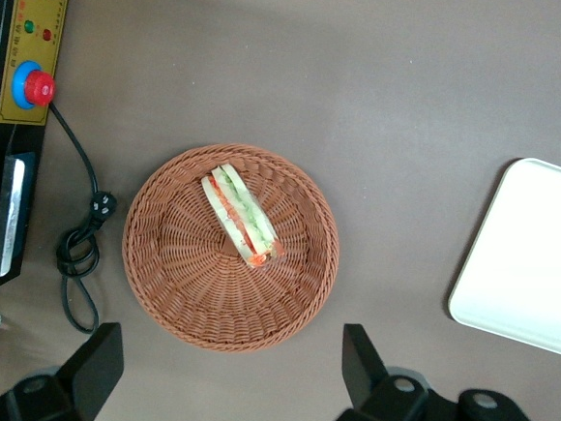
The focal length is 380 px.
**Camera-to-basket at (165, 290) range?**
55.6 centimeters.

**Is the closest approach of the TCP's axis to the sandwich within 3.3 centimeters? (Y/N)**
Y.

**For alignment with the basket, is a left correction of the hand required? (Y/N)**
Y.

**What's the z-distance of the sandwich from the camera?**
46.0 centimeters.

